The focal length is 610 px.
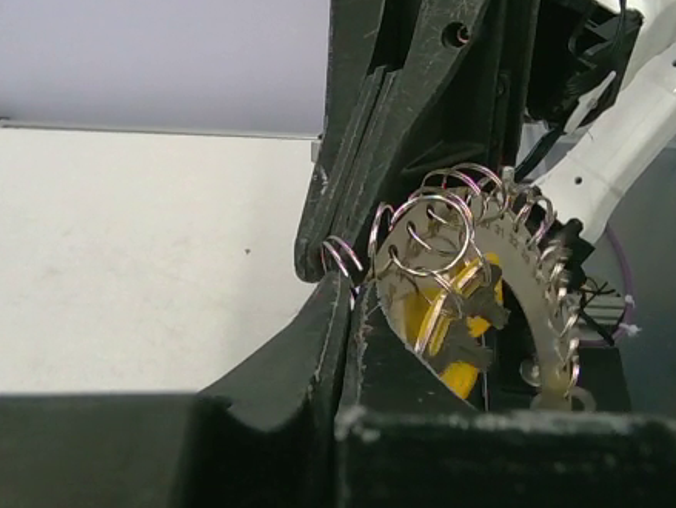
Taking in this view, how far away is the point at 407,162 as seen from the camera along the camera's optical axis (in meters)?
0.18

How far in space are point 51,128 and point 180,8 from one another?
0.870ft

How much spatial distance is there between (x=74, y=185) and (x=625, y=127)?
0.64 metres

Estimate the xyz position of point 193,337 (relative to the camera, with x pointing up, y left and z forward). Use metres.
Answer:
(-0.085, 0.147, 0.633)

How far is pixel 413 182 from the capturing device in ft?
0.59

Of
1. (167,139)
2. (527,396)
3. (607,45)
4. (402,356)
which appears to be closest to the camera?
(402,356)

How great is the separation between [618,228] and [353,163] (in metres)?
0.60

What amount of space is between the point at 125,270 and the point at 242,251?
0.13 meters

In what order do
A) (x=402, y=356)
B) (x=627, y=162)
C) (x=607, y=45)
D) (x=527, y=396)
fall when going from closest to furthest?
(x=402, y=356) → (x=607, y=45) → (x=627, y=162) → (x=527, y=396)

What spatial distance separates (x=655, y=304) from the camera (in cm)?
62.2

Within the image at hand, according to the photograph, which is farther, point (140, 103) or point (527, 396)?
point (140, 103)

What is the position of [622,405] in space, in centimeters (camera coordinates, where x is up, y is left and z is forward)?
(-14.2, -26.7, 55.8)

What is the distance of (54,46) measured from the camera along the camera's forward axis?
0.80 m

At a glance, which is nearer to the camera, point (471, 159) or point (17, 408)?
point (17, 408)

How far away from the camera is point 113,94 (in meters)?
0.86

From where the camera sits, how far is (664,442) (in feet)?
0.10

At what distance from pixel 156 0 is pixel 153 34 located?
0.05 meters

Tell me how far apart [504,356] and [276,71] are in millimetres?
464

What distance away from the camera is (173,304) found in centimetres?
66.0

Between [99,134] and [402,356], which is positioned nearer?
[402,356]

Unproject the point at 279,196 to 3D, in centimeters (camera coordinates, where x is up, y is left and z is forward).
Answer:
(7.1, 7.1, 74.6)

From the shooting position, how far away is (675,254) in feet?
2.16

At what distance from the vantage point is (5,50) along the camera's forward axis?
817mm
